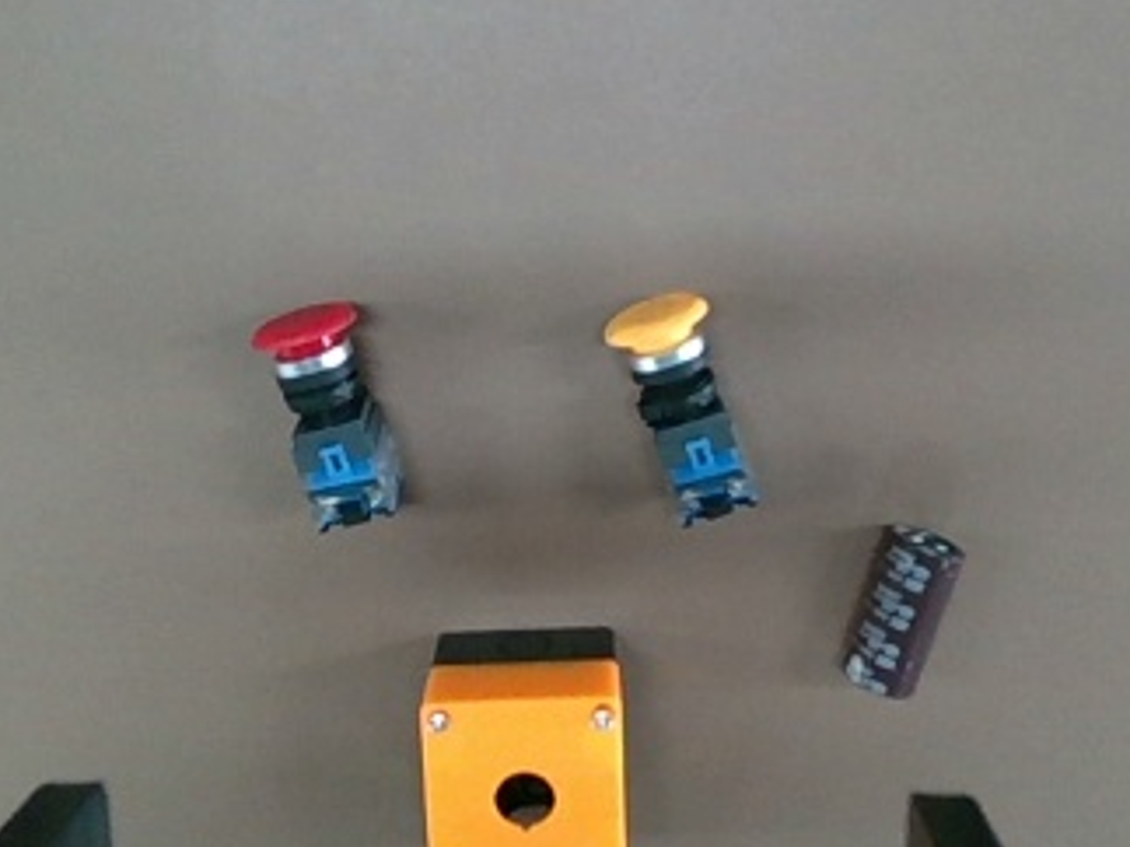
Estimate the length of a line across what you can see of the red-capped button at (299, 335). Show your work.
True span ≈ 3.7 cm
Endpoints: (258, 349), (358, 316)
Apparent span = √((358 - 258)² + (349 - 316)²) = 105 px
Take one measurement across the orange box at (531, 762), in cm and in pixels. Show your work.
True span ≈ 7.0 cm
Endpoints: (424, 769), (619, 758)
Apparent span = √((619 - 424)² + (769 - 758)²) = 195 px
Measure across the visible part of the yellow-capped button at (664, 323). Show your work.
True span ≈ 3.8 cm
Endpoints: (608, 342), (708, 309)
Apparent span = √((708 - 608)² + (342 - 309)²) = 105 px
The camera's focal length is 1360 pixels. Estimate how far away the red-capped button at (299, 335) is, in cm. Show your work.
Depth = focal length × true span / apparent span = 1360 × 3.7 / 105 = 47.9 cm
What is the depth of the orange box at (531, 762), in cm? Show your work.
Depth = focal length × true span / apparent span = 1360 × 7.0 / 195 = 48.8 cm
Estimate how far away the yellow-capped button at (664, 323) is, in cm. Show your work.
Depth = focal length × true span / apparent span = 1360 × 3.8 / 105 = 49.2 cm
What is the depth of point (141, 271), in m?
0.508
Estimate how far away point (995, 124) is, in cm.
50.7
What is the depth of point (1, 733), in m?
0.545
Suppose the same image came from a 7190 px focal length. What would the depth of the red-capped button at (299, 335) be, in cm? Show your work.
Depth = focal length × true span / apparent span = 7190 × 3.7 / 105 = 253.4 cm
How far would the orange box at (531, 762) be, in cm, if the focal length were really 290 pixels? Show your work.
Depth = focal length × true span / apparent span = 290 × 7.0 / 195 = 10.4 cm
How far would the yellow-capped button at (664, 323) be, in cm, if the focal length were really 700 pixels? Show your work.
Depth = focal length × true span / apparent span = 700 × 3.8 / 105 = 25.3 cm
